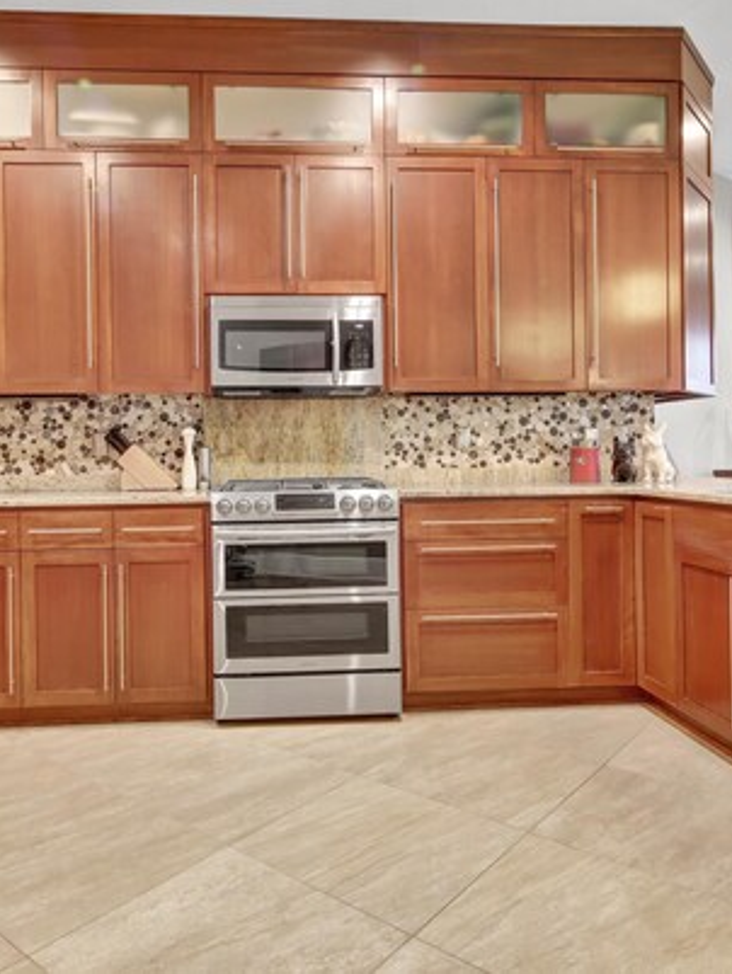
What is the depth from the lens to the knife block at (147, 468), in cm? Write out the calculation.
Edge pixels: (120, 482), (177, 482)
Physical span parallel to the image plane ≈ 26.8 cm
Apparent span = 177 − 120 = 57 px
Focal length ≈ 720 px
Depth = focal length × physical span / apparent span = 720 × 26.8 / 57 = 338.5 cm
